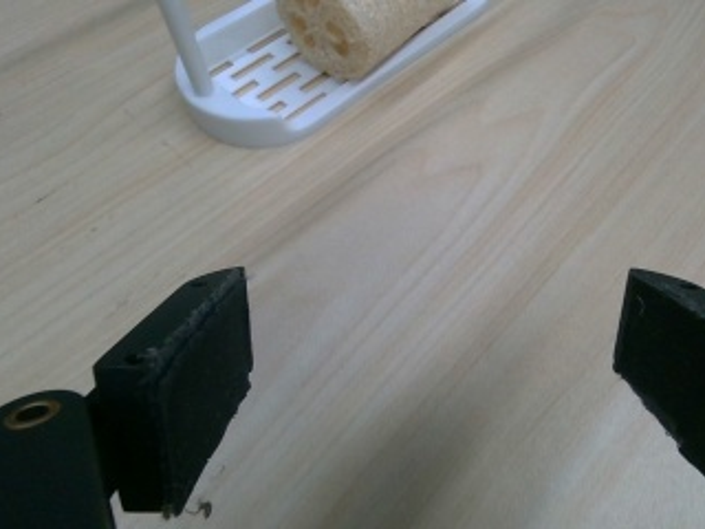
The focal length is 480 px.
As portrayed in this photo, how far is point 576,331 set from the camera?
0.15 meters

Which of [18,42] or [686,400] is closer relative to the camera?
[686,400]

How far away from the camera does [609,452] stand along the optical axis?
0.13m

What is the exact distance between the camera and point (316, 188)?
0.18 m

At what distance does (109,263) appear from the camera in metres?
0.17

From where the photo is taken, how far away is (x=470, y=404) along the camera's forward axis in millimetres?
141

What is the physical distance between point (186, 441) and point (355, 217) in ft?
0.38

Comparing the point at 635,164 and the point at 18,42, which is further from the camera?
the point at 18,42

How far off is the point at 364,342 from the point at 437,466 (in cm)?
4.2

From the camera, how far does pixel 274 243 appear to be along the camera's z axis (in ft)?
0.56

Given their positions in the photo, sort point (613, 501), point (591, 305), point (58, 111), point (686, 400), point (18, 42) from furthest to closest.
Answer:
point (18, 42)
point (58, 111)
point (591, 305)
point (613, 501)
point (686, 400)

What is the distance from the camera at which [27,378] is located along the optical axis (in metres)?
0.15

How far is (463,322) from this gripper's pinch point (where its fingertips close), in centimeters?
4.6

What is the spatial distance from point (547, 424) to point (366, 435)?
0.05m

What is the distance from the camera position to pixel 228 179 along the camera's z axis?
186mm

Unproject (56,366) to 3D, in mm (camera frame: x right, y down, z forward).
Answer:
(-90, 32, 154)

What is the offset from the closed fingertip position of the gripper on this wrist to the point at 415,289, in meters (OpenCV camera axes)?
(0.002, 0.001, 0.047)

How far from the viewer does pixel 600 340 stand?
0.484 ft

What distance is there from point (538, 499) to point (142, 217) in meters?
0.16

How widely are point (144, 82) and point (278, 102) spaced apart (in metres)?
0.06

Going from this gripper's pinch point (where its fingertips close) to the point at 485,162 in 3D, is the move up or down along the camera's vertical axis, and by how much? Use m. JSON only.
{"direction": "up", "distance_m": 0.048}

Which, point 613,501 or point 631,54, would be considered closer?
point 613,501

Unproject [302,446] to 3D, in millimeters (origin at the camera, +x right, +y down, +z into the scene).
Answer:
(-14, 52, 138)

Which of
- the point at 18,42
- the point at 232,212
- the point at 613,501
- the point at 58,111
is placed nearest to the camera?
the point at 613,501

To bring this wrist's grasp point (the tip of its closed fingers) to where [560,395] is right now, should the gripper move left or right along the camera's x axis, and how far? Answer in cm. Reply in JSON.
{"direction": "right", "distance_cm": 4.4}

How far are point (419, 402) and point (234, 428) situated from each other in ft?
0.18

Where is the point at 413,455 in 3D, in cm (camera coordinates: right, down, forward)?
(1.7, 5.4, 13.5)
